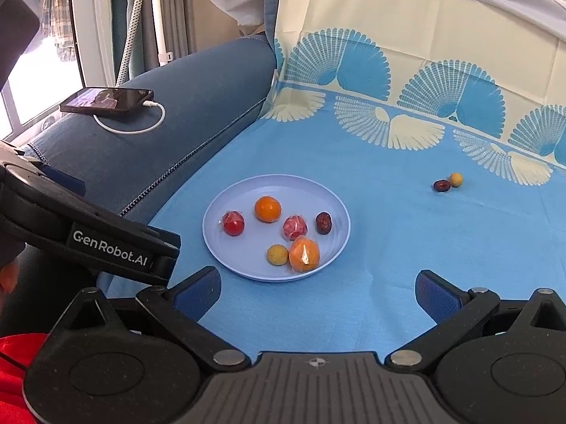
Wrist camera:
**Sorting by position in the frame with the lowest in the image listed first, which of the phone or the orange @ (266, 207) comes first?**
the orange

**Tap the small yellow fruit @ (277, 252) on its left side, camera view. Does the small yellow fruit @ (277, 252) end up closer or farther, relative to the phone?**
farther

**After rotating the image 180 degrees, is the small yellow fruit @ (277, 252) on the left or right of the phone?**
left

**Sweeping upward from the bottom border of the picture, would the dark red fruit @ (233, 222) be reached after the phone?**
no

